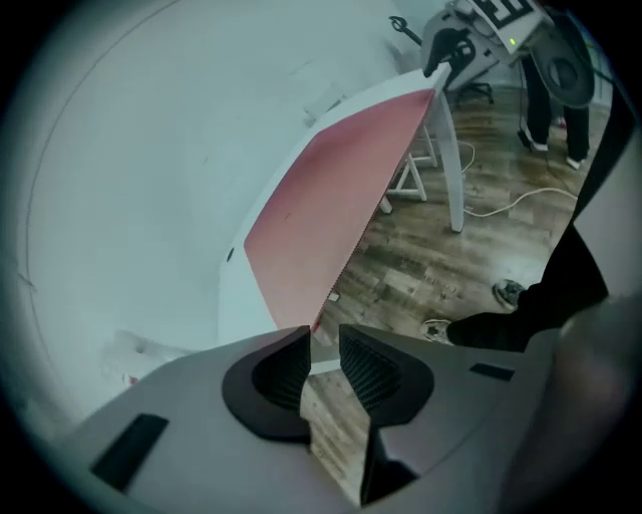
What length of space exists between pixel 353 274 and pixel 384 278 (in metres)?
0.24

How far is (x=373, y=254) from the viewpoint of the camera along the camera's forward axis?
101.1 cm

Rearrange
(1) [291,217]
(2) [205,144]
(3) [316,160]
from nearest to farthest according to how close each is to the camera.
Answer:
(1) [291,217]
(3) [316,160]
(2) [205,144]

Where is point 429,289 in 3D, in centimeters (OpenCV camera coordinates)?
(55.8, 17.8, 67.9)

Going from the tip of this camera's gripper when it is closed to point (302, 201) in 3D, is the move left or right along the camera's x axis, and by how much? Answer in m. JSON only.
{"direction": "left", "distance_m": 0.042}

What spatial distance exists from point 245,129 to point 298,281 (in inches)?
34.40

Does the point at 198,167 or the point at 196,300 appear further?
the point at 196,300

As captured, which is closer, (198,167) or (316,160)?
(316,160)

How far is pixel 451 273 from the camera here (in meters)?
0.62

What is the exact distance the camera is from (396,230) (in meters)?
0.95

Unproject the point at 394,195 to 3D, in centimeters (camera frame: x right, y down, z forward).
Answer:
(54.6, -45.4, 103.3)

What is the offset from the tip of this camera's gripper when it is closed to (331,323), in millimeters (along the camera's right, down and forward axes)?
(58, 436, 914)

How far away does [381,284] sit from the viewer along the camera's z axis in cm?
89.0

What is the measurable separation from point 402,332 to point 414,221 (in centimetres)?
67.9

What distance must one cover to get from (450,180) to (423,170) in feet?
2.28

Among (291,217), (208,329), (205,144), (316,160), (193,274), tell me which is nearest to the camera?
(291,217)

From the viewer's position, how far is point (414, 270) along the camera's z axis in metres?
0.77

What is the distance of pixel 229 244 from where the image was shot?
729mm

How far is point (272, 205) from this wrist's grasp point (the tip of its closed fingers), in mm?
357

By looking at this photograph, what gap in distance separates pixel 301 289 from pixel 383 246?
0.94 meters

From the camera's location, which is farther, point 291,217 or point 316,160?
point 316,160

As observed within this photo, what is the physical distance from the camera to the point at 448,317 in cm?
56.2

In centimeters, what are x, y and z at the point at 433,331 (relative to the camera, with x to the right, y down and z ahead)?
(49.9, 34.2, 54.4)

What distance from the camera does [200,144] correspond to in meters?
0.50

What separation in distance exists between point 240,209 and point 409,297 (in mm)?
1016

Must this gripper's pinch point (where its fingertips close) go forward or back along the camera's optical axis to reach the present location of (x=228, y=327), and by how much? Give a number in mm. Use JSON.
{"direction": "forward", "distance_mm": 175}

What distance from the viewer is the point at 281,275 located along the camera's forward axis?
19.2 centimetres
